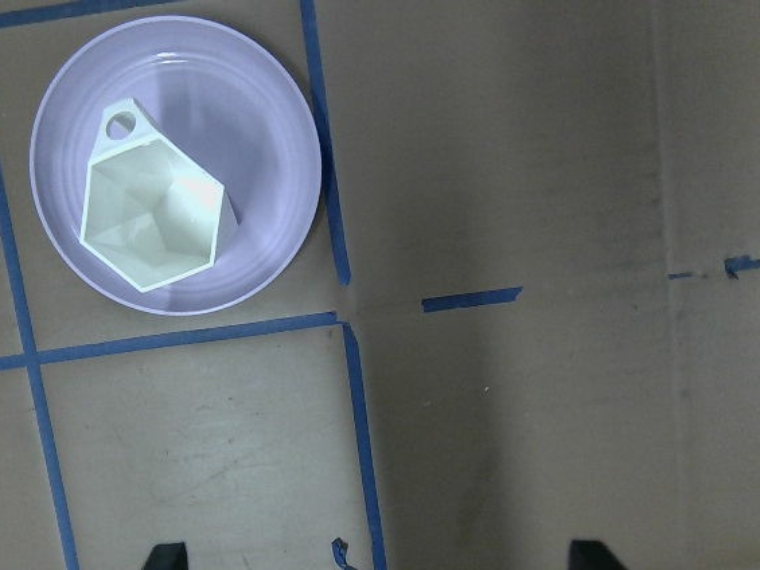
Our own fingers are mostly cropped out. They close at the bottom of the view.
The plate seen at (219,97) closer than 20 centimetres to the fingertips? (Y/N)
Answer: N.
